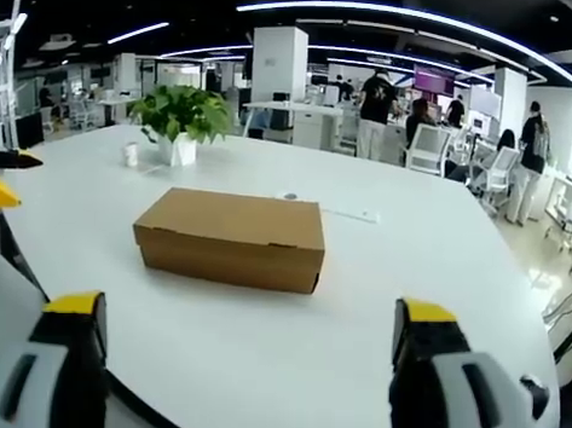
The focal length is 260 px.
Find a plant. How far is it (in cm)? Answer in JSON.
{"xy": [178, 122], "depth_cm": 79.1}
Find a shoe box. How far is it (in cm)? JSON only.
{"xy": [229, 237], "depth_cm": 35.7}
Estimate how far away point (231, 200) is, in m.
0.466
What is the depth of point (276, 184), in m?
0.790
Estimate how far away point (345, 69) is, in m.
5.812
